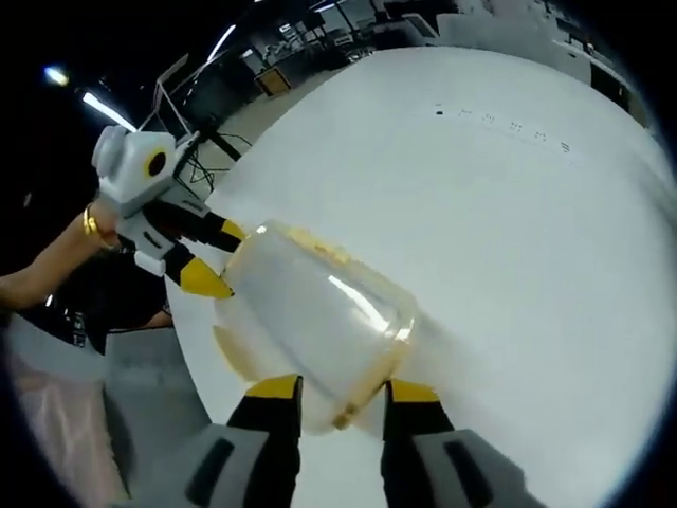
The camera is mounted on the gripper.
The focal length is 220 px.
* **pixel 446,359 camera distance:** 16 cm
* **pixel 158,194 depth value:** 16 cm
* **pixel 412,131 depth (from camera):** 28 cm
* **distance camera to pixel 234,153:** 73 cm
* **pixel 306,146 observed depth:** 39 cm
* **camera-to-pixel 348,128 distance:** 35 cm
* **depth of pixel 489,132:** 21 cm
